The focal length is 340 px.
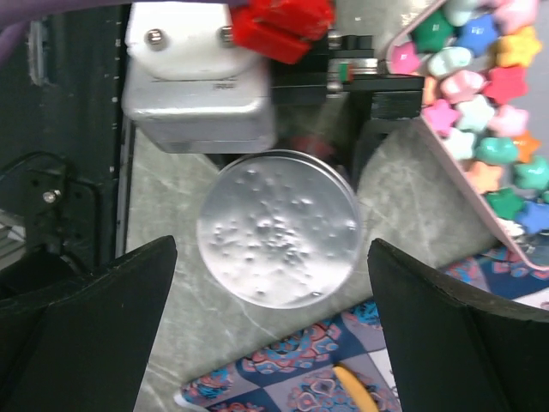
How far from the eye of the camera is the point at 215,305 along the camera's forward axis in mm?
317

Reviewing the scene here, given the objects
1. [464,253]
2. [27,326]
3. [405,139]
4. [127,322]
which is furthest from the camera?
[464,253]

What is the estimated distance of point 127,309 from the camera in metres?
0.106

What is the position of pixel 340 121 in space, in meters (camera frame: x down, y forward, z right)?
(-0.060, 0.244, 0.043)

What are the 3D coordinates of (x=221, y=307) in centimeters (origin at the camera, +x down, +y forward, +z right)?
(9.7, 31.7, -5.6)

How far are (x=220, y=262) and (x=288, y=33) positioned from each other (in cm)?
12.8

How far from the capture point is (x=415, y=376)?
96 mm

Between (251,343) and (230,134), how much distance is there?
0.905ft

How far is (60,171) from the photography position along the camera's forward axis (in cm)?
28.7

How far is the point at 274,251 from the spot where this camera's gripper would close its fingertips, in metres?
0.024

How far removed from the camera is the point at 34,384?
0.225 ft

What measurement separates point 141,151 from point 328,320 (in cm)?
21.4

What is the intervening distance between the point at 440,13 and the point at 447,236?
15.6 centimetres

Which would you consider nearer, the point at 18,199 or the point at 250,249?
the point at 250,249

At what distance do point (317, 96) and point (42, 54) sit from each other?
26.6 cm

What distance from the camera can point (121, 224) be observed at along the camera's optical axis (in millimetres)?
305

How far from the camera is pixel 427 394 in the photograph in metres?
0.089

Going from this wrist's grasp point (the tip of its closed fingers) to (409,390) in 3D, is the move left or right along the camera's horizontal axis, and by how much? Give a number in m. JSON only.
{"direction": "right", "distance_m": 0.044}

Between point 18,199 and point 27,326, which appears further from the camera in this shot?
point 18,199

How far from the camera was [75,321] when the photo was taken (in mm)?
80

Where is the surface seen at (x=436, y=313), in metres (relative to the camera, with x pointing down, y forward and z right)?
(0.027, 0.083, 0.038)

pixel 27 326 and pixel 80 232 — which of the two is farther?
pixel 80 232

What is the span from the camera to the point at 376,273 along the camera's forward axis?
137 mm

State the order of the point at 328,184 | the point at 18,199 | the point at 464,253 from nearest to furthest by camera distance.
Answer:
1. the point at 328,184
2. the point at 464,253
3. the point at 18,199

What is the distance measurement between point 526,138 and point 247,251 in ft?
0.646

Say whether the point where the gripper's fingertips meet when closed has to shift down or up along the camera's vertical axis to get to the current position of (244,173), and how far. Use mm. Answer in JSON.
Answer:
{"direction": "up", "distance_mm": 33}

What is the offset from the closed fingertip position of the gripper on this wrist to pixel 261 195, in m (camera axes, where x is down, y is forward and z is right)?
(-0.023, 0.015, -0.004)
